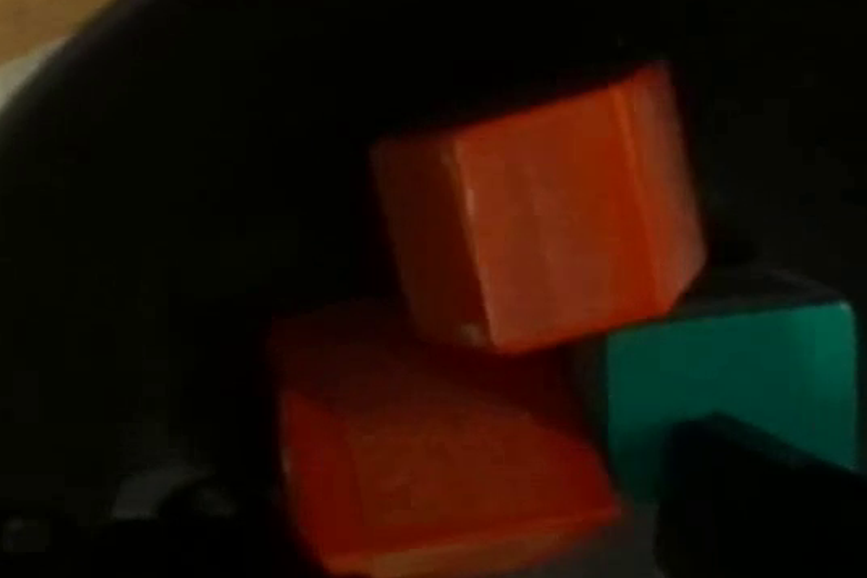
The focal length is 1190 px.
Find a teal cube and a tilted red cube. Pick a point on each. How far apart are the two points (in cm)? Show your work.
Teal cube: at (733, 371), depth ≈ 14.2 cm
Tilted red cube: at (547, 221), depth ≈ 13.4 cm
Offset in the image plane ≈ 3.0 cm
Depth offset = 14.2 - 13.4 = 0.8 cm
Distance = √(offset in the image plane² + depth offset²) = √(3.0² + 0.8²) = 3.1 cm
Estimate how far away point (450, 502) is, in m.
0.142
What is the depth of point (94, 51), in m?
0.108
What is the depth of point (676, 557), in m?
0.161
